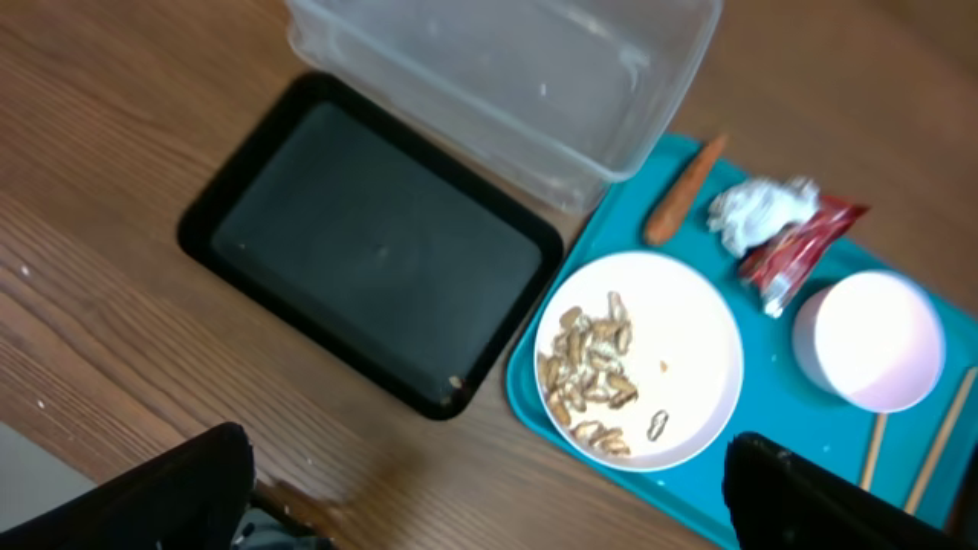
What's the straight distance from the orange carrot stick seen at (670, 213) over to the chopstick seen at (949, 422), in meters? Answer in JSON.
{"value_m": 0.34}
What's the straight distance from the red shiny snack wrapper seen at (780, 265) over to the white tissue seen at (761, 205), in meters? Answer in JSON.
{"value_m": 0.06}
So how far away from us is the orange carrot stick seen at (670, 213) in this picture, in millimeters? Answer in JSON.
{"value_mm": 440}
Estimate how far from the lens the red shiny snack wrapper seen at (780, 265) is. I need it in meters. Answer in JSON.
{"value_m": 0.45}
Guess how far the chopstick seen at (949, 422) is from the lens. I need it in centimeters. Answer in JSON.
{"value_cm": 47}
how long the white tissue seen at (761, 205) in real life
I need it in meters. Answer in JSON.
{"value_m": 0.09}
